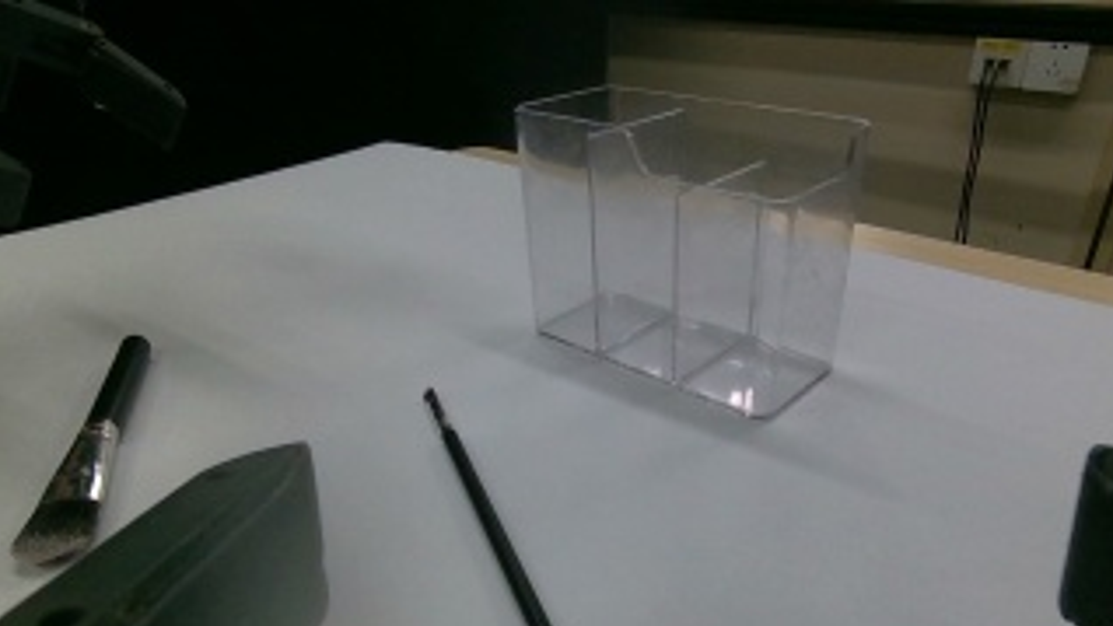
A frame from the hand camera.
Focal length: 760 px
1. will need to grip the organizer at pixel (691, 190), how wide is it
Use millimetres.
131
